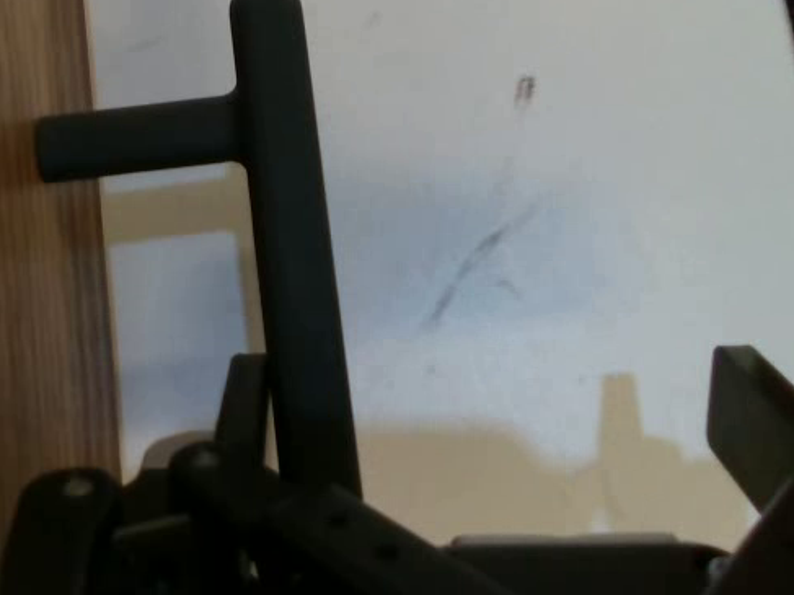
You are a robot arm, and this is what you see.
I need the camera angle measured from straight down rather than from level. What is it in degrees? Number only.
6
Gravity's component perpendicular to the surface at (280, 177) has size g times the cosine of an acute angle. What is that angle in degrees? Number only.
10
